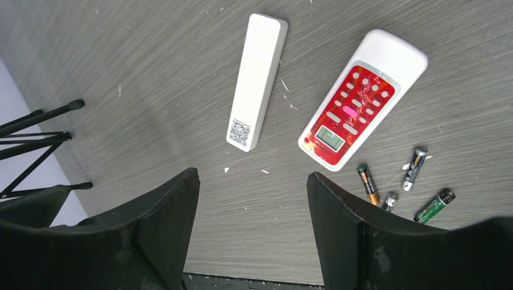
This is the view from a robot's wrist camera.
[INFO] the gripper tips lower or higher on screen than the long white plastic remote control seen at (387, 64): lower
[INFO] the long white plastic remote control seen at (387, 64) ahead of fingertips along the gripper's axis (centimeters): 10.4
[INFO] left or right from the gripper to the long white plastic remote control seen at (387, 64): right
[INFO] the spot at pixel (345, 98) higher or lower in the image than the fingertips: higher
